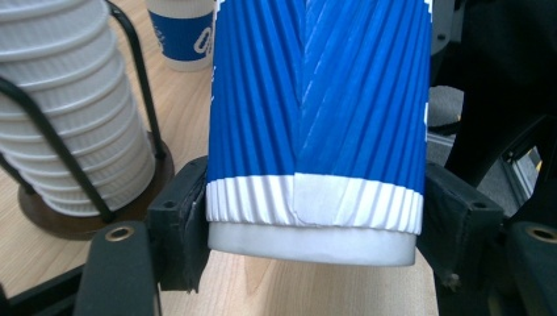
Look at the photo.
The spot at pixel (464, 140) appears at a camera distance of 44.4 centimetres.
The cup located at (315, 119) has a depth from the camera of 5.9 centimetres.
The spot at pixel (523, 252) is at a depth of 5.4 centimetres.
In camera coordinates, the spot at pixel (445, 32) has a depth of 11.0 centimetres.
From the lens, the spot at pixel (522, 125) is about 38.1 centimetres away.
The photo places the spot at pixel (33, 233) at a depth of 19.5 centimetres.
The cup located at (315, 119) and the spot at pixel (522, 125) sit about 45.8 centimetres from each other.
